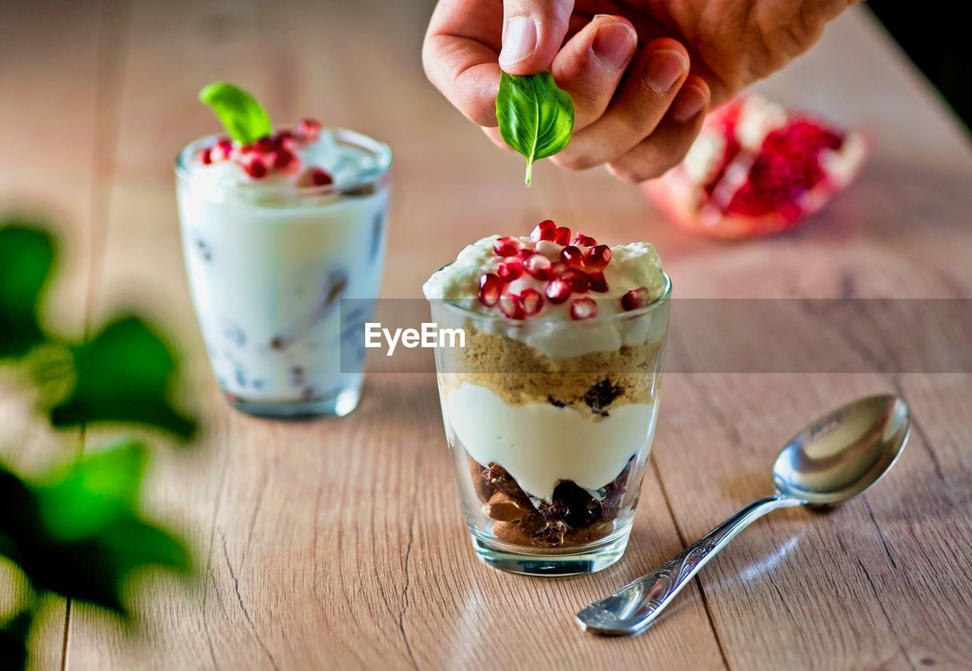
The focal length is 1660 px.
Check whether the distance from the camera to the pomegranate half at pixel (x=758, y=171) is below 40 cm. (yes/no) no
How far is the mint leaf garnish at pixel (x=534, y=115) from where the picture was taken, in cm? 49.8
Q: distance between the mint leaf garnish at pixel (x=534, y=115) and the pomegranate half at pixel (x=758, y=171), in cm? 24.8
